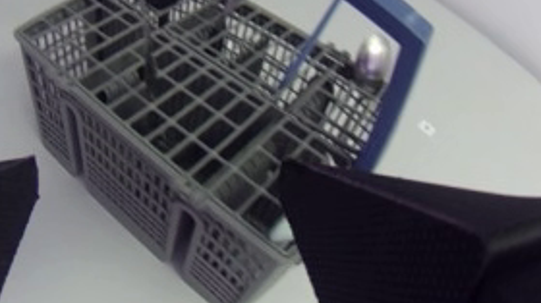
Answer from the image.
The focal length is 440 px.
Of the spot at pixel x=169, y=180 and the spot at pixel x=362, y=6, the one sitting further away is the spot at pixel x=169, y=180.
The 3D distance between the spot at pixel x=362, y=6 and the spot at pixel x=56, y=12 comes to 20.4 cm.
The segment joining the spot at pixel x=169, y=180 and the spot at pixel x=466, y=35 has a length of 53.8 cm.
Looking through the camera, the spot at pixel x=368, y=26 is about 54.1 cm away.
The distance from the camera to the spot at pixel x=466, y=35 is 59.0 cm.
